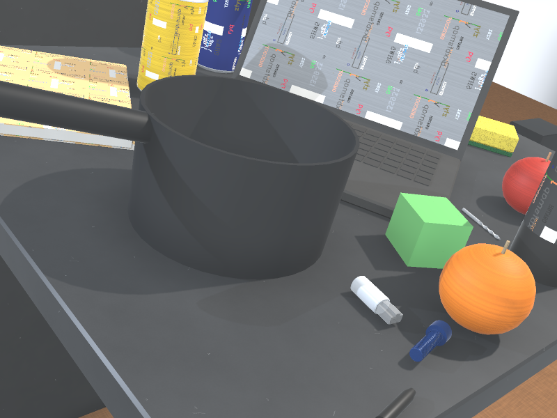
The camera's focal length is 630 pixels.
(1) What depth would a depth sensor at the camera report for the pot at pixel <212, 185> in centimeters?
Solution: roughly 42.1 centimeters
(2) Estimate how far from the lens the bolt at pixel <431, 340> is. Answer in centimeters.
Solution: roughly 42.5 centimeters
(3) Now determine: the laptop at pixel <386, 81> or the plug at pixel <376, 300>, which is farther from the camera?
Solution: the laptop
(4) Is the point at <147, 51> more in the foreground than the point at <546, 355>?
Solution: no
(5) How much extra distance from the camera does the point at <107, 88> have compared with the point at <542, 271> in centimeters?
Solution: roughly 14.1 centimeters
